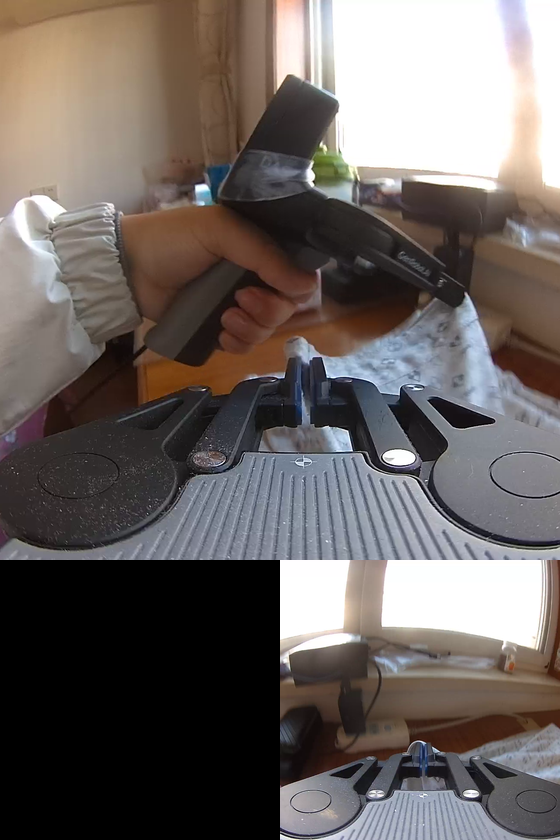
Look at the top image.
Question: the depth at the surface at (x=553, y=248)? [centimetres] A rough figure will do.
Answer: 25cm.

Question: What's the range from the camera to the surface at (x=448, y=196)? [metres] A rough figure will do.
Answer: 0.35m.

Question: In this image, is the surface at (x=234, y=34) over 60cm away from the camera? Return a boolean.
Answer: True

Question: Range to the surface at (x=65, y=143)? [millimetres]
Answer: 1299mm.

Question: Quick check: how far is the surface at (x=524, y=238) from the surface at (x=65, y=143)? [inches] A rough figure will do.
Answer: 72in.

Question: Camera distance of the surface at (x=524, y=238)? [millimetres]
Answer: 281mm.

